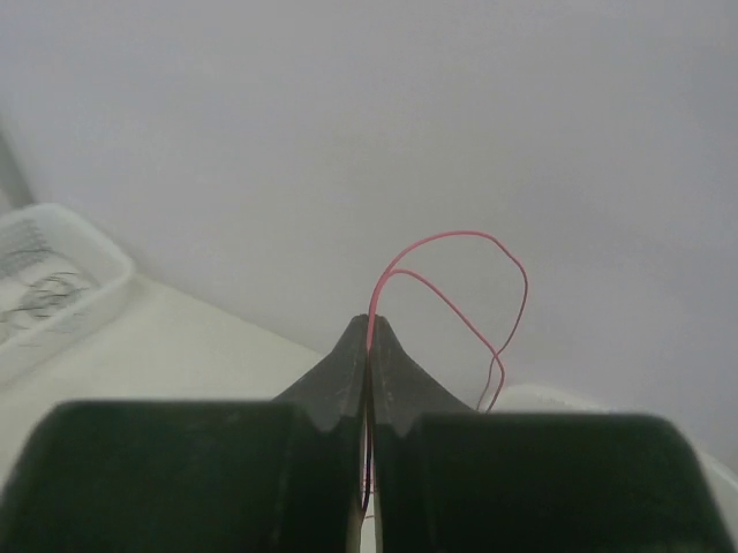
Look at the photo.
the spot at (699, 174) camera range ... 14.7 inches.
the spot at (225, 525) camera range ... 1.1 inches.
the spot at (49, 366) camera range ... 26.9 inches.
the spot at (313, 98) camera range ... 18.5 inches.
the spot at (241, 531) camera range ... 1.1 inches.
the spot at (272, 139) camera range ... 20.6 inches.
